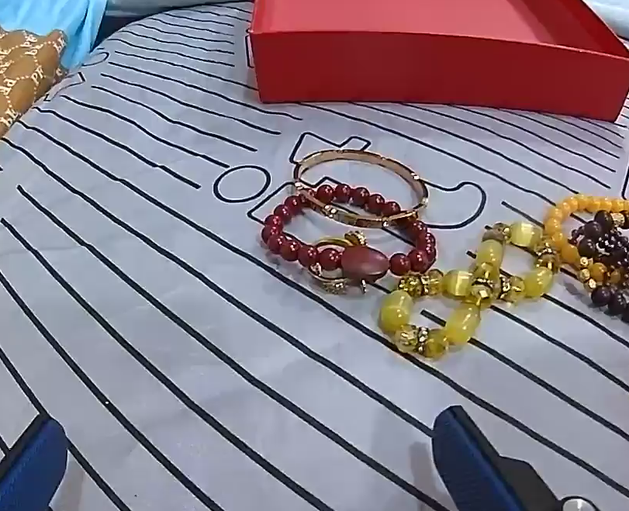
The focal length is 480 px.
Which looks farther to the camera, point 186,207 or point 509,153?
point 509,153

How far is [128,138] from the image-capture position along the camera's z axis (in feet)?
0.81

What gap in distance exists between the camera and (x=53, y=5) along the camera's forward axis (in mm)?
381

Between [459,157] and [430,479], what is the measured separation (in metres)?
0.16

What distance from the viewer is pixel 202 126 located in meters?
0.25

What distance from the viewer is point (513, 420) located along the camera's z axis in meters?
0.13

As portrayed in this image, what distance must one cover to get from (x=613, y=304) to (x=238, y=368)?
14.2 cm

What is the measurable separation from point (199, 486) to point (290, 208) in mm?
116

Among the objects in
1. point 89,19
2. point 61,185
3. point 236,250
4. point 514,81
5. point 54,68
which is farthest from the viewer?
point 89,19

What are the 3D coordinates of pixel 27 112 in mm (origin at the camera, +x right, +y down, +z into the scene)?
(-204, -108, 290)

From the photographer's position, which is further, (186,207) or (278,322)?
(186,207)

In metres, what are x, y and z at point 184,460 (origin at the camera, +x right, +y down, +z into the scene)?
(-0.036, 0.059, 0.124)

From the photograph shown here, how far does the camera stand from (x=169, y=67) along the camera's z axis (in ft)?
1.04

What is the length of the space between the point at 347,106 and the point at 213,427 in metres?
0.20

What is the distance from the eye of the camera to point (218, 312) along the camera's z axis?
0.16 metres

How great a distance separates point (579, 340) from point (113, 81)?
12.69 inches

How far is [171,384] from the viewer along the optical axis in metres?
0.14

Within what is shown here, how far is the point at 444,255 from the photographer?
181mm

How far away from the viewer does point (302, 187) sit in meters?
0.20

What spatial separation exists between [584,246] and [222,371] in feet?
0.47

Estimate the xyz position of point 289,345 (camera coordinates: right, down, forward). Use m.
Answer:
(-0.008, 0.029, 0.153)

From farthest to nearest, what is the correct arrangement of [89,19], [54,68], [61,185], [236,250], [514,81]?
1. [89,19]
2. [54,68]
3. [514,81]
4. [61,185]
5. [236,250]

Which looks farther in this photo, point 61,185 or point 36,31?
point 36,31
